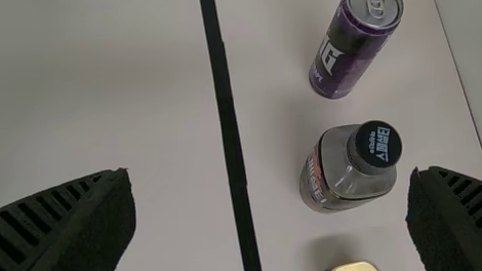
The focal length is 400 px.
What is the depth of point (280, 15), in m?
0.51
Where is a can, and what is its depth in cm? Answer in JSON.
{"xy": [371, 7], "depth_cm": 35.6}
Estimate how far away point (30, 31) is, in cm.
44.7
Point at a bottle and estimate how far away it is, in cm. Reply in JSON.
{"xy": [348, 171], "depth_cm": 32.6}
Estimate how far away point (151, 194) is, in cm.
42.2
